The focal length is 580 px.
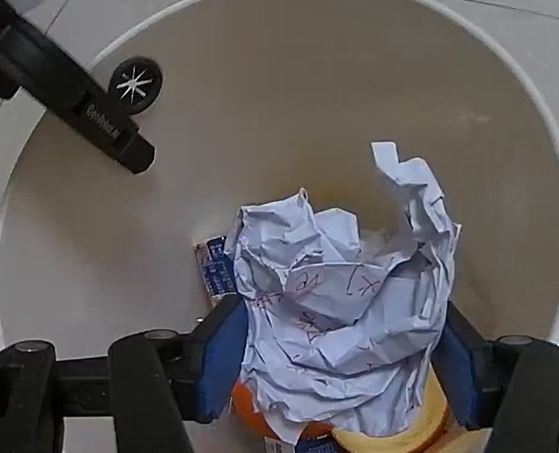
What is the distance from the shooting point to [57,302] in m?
0.277

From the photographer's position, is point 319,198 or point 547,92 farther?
point 547,92

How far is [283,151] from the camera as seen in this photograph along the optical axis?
1.217 feet

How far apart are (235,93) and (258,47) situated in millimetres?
36

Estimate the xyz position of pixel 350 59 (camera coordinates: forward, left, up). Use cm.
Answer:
(29.3, -3.6, 8.6)

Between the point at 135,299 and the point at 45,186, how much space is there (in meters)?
0.102

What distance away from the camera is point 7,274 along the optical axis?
0.246m

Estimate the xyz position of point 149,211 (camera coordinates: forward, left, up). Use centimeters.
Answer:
(34.9, 7.8, 0.9)

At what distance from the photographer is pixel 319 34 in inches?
11.27

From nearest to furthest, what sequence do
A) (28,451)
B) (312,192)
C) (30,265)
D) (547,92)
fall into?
(28,451)
(30,265)
(312,192)
(547,92)

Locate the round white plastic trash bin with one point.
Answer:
(518, 123)

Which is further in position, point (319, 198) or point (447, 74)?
point (319, 198)

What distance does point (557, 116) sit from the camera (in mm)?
491

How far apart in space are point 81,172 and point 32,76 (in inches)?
4.49

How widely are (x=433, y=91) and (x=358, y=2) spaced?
0.184 ft

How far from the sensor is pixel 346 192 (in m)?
0.386

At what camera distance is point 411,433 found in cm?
30.8

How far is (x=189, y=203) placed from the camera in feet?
1.239
